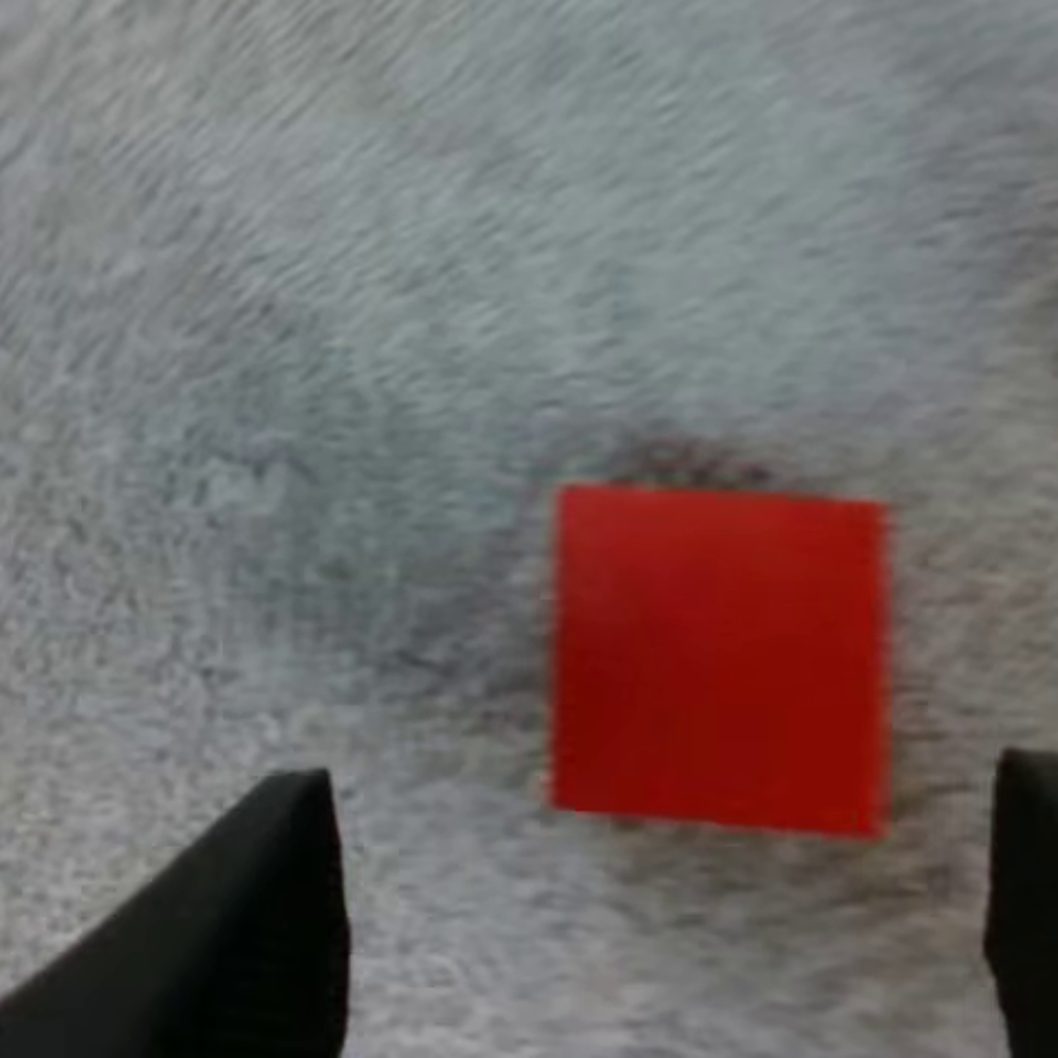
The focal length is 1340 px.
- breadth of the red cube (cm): 3.9
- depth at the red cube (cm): 16.2
